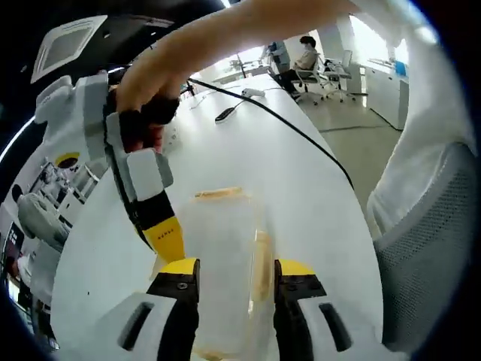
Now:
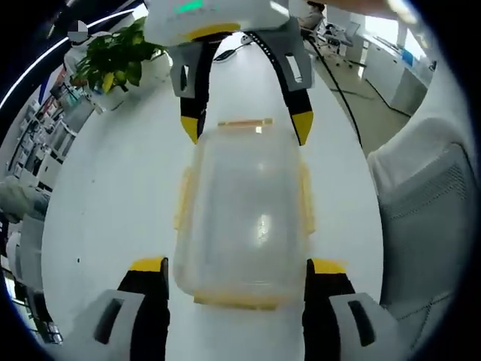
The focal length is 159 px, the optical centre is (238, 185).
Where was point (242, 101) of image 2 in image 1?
[233, 164]
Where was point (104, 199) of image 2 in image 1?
[113, 248]
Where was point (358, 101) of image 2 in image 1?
[365, 133]
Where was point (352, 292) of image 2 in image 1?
on the gripper
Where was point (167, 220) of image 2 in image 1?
hidden
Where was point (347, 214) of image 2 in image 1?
[333, 270]
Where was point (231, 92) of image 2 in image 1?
[224, 155]
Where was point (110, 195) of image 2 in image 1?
[118, 245]
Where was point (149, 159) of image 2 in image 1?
hidden
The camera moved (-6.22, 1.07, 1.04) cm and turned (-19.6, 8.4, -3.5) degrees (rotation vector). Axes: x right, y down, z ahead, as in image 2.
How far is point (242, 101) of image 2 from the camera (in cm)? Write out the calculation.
Same point in image 1: (233, 164)
Lens distortion: too large to triangulate
Estimated depth: about 30.0 cm
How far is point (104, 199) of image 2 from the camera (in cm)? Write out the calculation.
Same point in image 1: (113, 248)
Lens distortion: too large to triangulate
Estimated depth: about 25.7 cm
